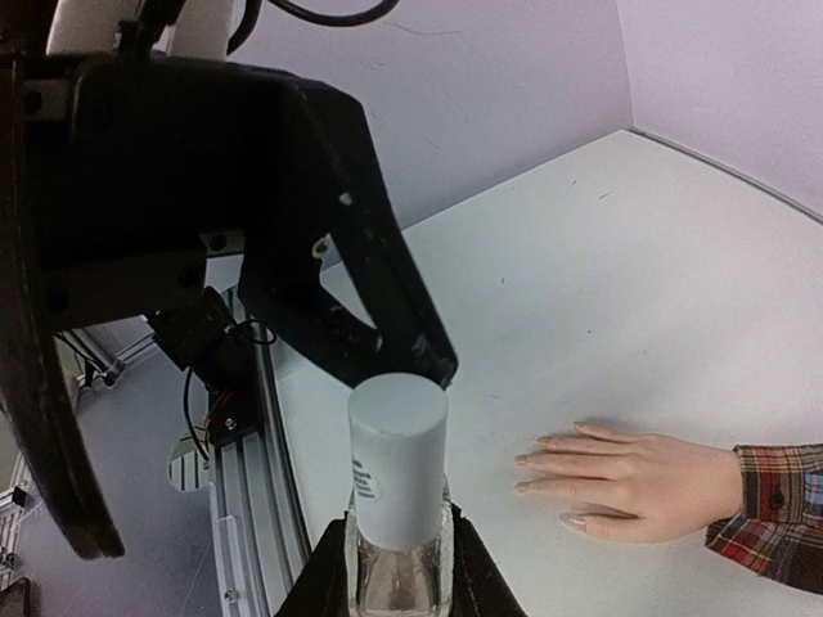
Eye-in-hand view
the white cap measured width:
15 mm
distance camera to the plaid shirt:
209 mm
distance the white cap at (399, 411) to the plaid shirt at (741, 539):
302 mm
